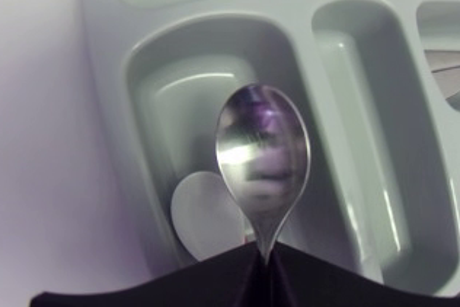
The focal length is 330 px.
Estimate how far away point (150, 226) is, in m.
0.098
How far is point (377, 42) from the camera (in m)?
0.132
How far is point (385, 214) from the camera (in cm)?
14.8
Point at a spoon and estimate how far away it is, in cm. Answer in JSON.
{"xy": [264, 175], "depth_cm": 9.5}
